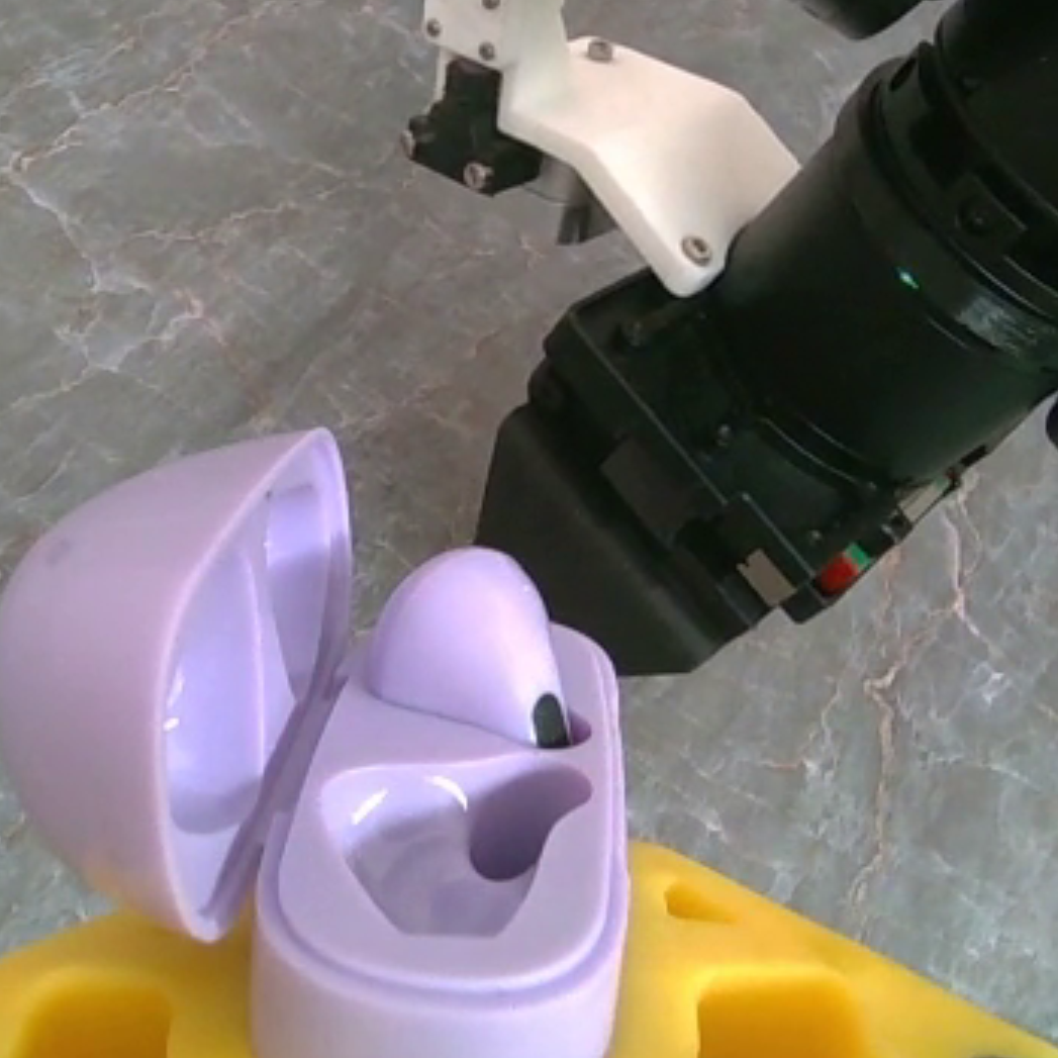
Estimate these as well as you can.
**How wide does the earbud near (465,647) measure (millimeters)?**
I'd say 12 mm.

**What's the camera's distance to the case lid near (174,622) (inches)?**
About 2.4 in from the camera.

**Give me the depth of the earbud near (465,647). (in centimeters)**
8.1 cm from the camera.

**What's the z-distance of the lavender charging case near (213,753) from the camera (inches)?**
Somewhere near 2.7 in.

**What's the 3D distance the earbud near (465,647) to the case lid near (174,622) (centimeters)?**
Close to 2.5 cm.

